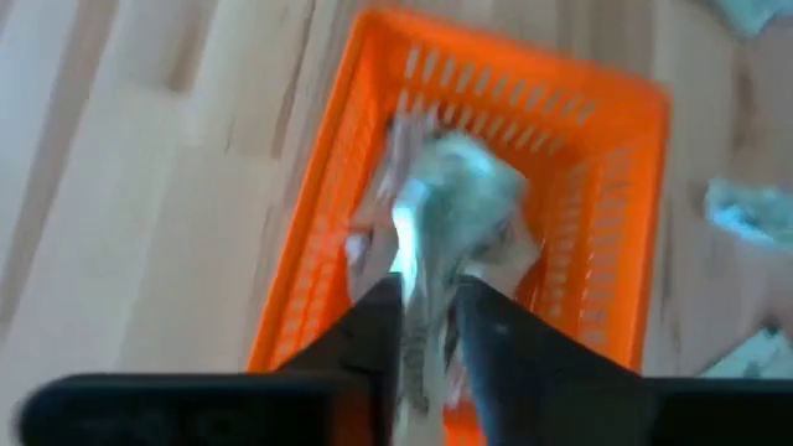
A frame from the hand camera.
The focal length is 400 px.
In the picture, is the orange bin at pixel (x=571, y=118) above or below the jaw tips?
above
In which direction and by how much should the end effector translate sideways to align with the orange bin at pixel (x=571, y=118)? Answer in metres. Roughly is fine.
right 0.06
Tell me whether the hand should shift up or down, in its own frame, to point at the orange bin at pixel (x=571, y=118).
up
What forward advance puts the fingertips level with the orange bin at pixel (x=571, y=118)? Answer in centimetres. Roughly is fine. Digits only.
7
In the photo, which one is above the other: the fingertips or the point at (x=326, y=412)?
the fingertips
